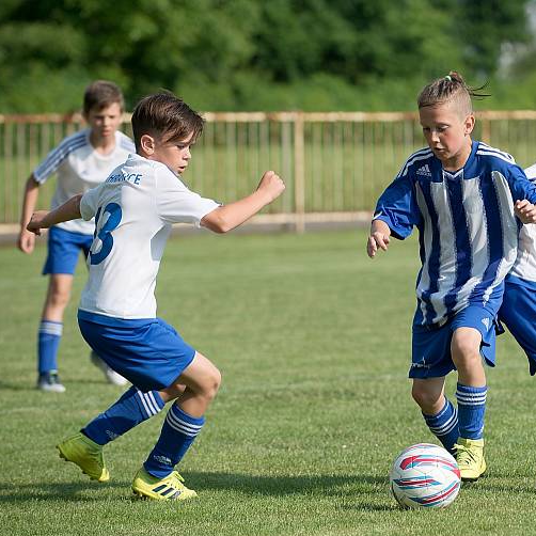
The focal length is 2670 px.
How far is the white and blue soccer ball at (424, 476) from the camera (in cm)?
1067.2
